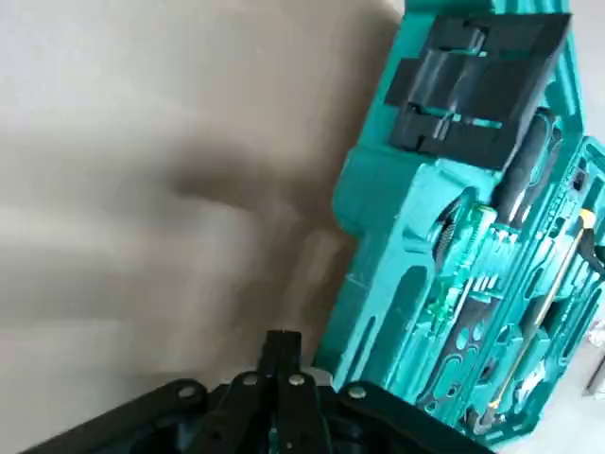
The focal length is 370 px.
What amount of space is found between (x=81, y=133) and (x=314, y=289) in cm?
15.5

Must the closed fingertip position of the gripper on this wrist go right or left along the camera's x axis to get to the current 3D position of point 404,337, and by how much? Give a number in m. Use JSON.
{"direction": "right", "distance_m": 0.064}

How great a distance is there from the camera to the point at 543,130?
0.26 meters

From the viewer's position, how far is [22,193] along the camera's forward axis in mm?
144

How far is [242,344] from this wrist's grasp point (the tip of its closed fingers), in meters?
0.08

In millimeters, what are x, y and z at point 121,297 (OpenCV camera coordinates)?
(-89, 32, 179)

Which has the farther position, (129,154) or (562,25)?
(129,154)

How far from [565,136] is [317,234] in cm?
22.0

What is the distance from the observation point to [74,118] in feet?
0.47

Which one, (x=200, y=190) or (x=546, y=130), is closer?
(x=200, y=190)

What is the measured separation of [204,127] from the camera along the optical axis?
17.2 centimetres

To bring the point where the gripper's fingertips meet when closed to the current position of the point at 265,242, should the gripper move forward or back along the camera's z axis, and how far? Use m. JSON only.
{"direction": "forward", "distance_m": 0.054}

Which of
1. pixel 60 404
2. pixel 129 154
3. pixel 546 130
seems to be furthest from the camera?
pixel 546 130

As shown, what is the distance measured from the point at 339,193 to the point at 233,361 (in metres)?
0.13

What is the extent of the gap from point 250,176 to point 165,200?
0.145 ft

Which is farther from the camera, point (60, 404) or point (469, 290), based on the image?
point (469, 290)

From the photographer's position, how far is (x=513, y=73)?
13.5 cm

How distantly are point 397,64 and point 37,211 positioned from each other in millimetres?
169

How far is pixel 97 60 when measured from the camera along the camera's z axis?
0.467 feet

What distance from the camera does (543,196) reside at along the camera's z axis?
298mm

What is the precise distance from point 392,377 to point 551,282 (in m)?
0.26

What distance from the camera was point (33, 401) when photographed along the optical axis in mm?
173

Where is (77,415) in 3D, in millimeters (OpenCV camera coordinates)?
(-117, 95, 187)

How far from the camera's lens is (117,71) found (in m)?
0.15

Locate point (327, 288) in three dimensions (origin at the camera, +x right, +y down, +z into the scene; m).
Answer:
(0.016, 0.038, 0.247)

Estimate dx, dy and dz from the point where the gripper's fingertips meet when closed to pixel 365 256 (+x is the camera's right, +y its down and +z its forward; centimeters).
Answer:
(3.6, -4.0, 0.8)

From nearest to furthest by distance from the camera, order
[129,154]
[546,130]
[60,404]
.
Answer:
[129,154] → [60,404] → [546,130]
